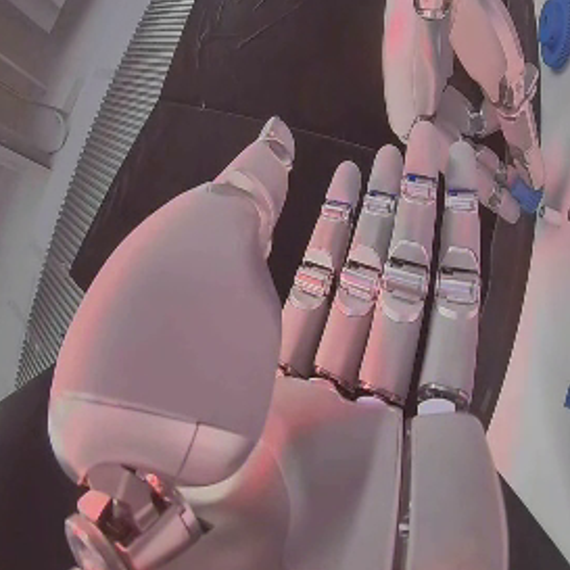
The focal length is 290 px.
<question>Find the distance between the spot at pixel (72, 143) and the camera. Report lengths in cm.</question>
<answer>Approximately 115.7 centimeters</answer>
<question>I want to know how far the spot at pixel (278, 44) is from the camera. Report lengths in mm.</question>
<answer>Approximately 804 millimeters</answer>
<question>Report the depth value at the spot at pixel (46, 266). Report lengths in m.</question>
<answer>Approximately 1.140 meters</answer>
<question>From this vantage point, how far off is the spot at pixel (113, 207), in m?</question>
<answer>Approximately 0.997 meters</answer>
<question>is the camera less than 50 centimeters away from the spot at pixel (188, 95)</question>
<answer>Nope</answer>
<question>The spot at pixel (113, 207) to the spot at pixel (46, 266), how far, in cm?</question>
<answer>Approximately 58.1 centimeters</answer>
